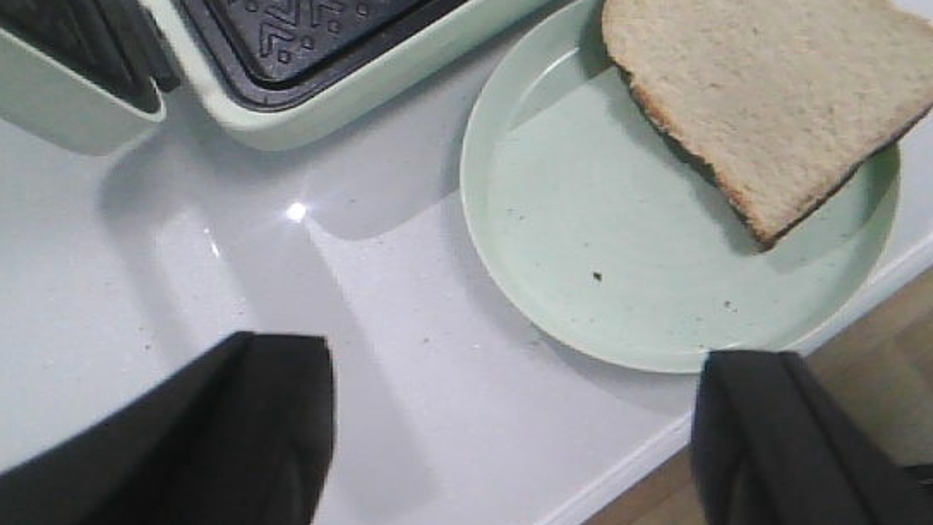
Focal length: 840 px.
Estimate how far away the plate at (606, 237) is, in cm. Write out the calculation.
Real size ≈ 17.5 cm
Edge pixels: (473, 112), (841, 303)
Size in the image = √((841 - 473)² + (303 - 112)²) = 415 px
Distance from the camera = focal length · real size / size in the image = 840 · 17.5 / 415 = 35.4 cm
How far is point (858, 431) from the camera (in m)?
0.093
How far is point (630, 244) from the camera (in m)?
0.364
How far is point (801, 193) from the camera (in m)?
0.342
